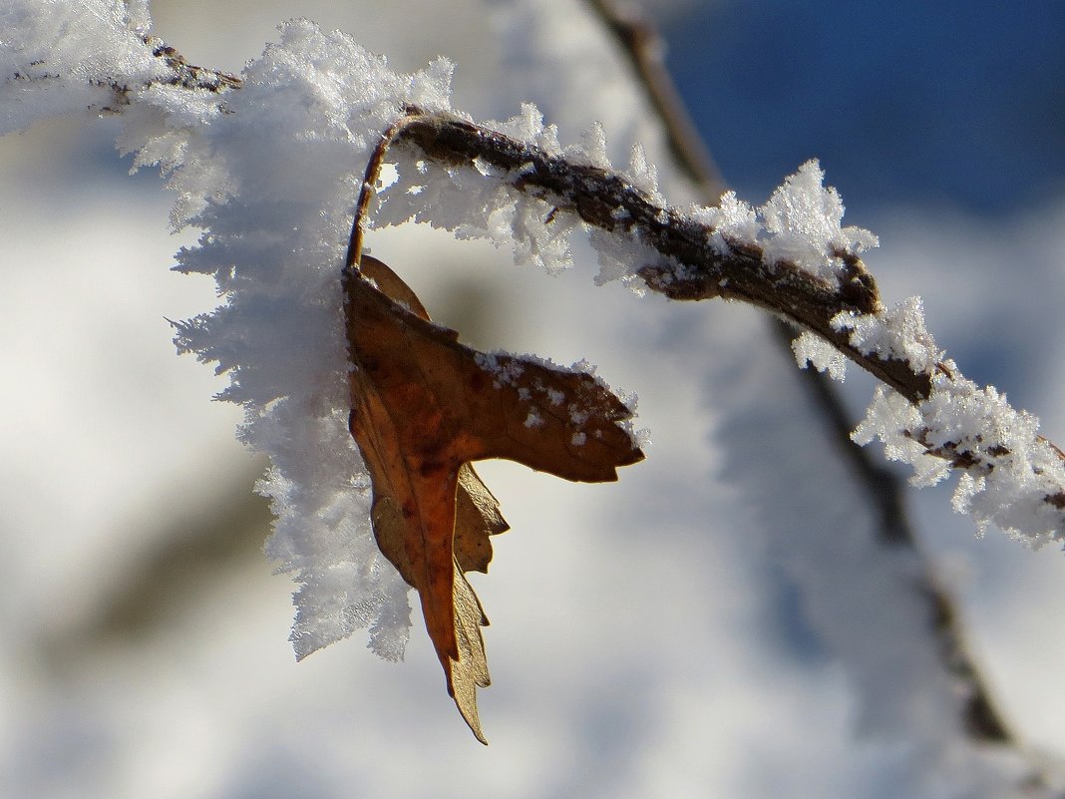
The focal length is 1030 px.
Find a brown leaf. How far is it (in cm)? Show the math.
Pixel: (442, 440)
Edges: (378, 261), (481, 738)
Span in the image = √((481 - 378)² + (738 - 261)²) = 488 px
Real span ≈ 3.7 cm
Depth = focal length × real span / span in the image = 1030 × 3.7 / 488 = 7.8 cm
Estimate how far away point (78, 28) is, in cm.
8.5
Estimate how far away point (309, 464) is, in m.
0.08
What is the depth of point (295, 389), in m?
0.08
